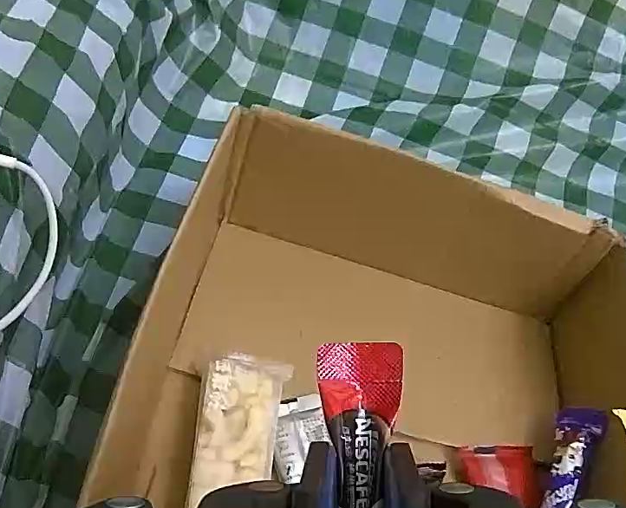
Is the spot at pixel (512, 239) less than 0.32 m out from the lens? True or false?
false
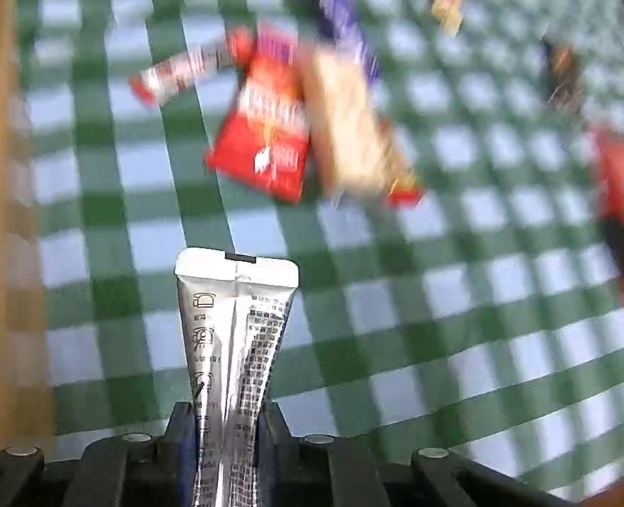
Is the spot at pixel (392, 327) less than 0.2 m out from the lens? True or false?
false
